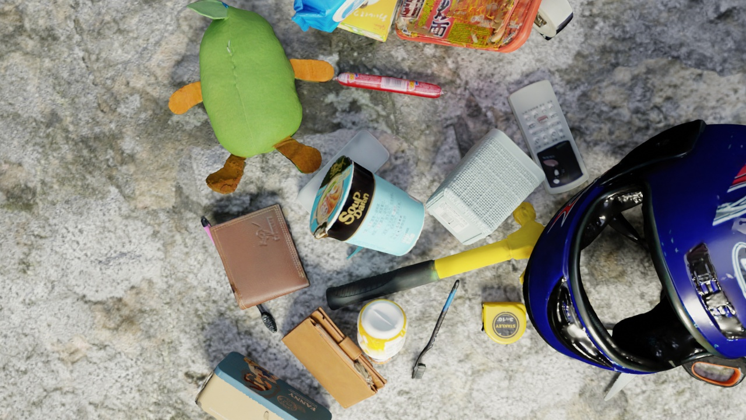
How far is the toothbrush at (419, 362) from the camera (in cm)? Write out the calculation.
Edge pixels: (455, 280), (416, 379)
True span across the view ~ 13.6 cm
Span in the image = sqrt((455 - 416)**2 + (379 - 280)**2) = 106 px
Focal length ~ 530 px
Distance = focal length * true span / span in the image = 530 * 13.6 / 106 = 68.0 cm
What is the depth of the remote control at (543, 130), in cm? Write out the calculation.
Edge pixels: (526, 85), (570, 190)
True span across the view ~ 15.1 cm
Span in the image = sqrt((570 - 526)**2 + (190 - 85)**2) = 114 px
Distance = focal length * true span / span in the image = 530 * 15.1 / 114 = 70.2 cm
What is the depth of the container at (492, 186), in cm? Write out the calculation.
Edge pixels: (521, 149), (445, 228)
True span across the view ~ 13.7 cm
Span in the image = sqrt((521 - 445)**2 + (228 - 149)**2) = 110 px
Distance = focal length * true span / span in the image = 530 * 13.7 / 110 = 66.0 cm
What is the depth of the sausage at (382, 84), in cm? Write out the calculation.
Edge pixels: (335, 77), (443, 92)
True span across the view ~ 14.7 cm
Span in the image = sqrt((443 - 335)**2 + (92 - 77)**2) = 109 px
Distance = focal length * true span / span in the image = 530 * 14.7 / 109 = 71.5 cm
